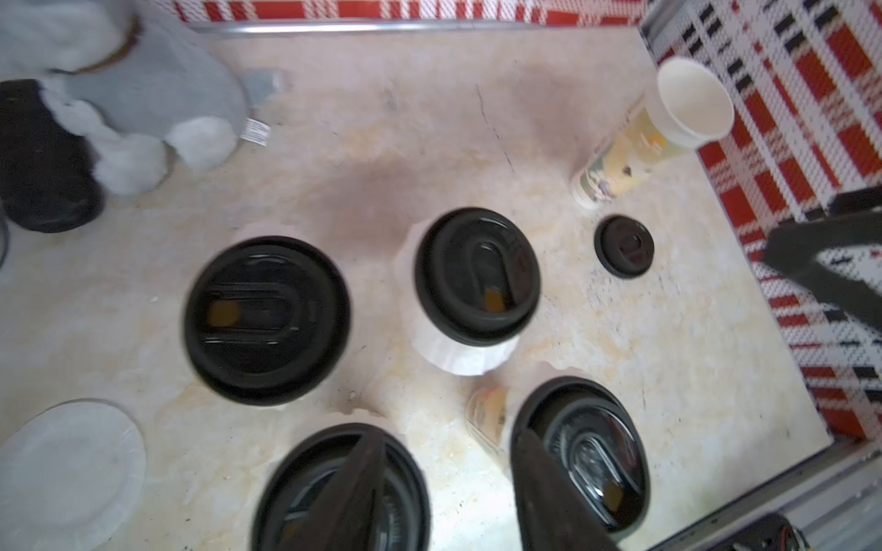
Please give the three-axis offset from the jaws to the black lid @ (476, 270). I need it in metres.

right 0.019, up 0.001, forward 0.112

how much sideways and how much vertical for the gripper to target the cup @ (681, 115)
I need it in metres.

right 0.242, up 0.079

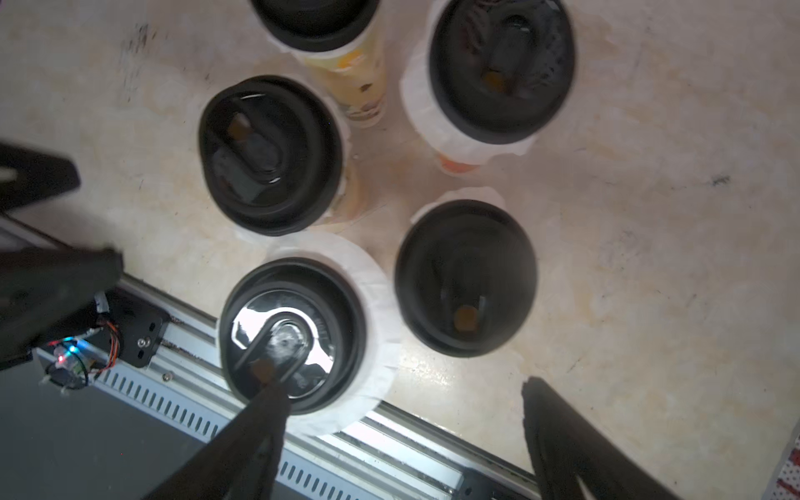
Please give the three-axis offset from the jaws to the black lid @ (465, 271). I need it in metres.

right 0.035, up 0.002, forward 0.078

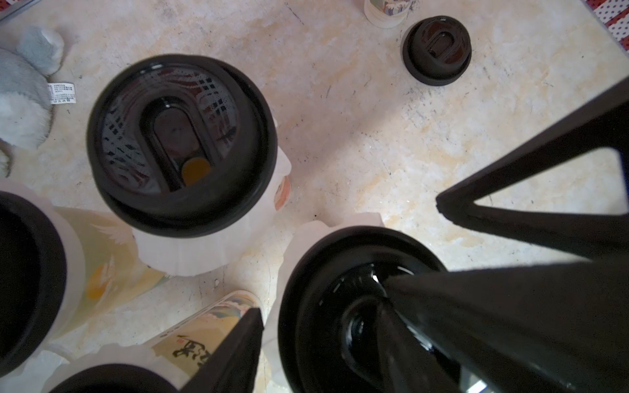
Please give the three-axis offset from the jaws to the black lid @ (437, 44). I need it in metres.

right 0.157, up 0.121, forward 0.279

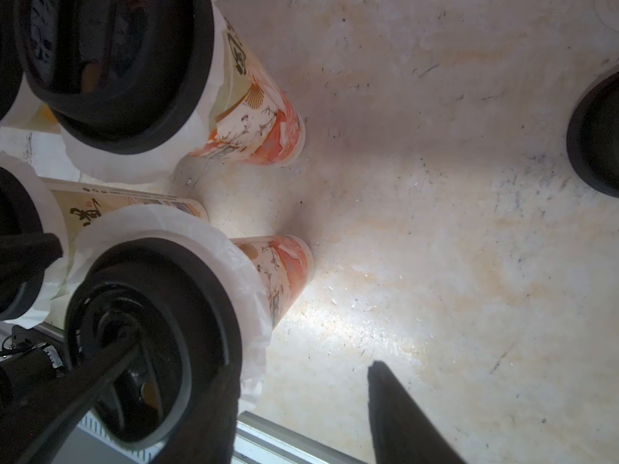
Please give the three-axis offset from the jaws to the black lid @ (115, 58). I need it in metres.

left 0.073, up 0.099, forward 0.058

